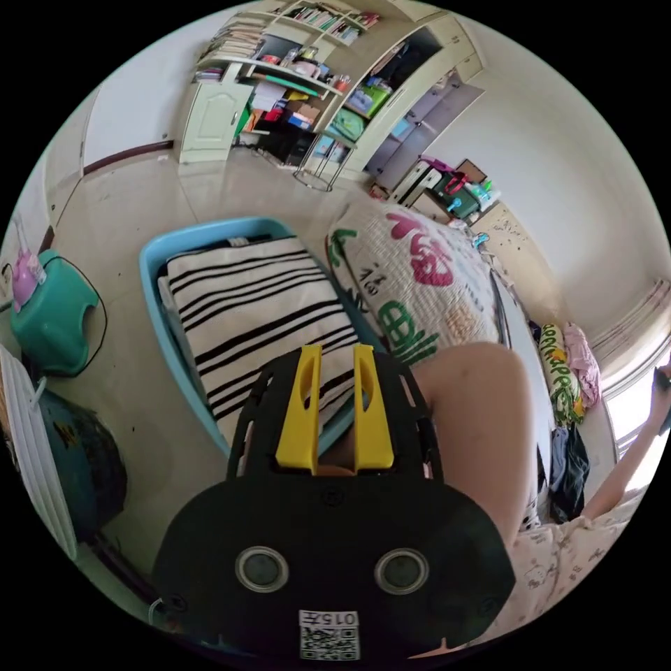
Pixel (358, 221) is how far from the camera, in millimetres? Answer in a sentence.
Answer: The distance from the camera to pixel (358, 221) is 364 millimetres.
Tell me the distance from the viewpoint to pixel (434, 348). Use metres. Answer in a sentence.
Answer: Looking through the camera, pixel (434, 348) is about 0.359 metres away.
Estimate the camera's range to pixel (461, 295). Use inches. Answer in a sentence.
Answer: Looking through the camera, pixel (461, 295) is about 14.7 inches away.
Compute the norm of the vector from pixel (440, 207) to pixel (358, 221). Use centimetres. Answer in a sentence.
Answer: The segment joining pixel (440, 207) and pixel (358, 221) has a length of 206.7 centimetres.
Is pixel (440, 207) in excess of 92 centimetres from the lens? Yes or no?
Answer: yes
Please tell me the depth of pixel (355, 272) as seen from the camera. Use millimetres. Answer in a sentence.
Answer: Pixel (355, 272) has a depth from the camera of 398 millimetres.
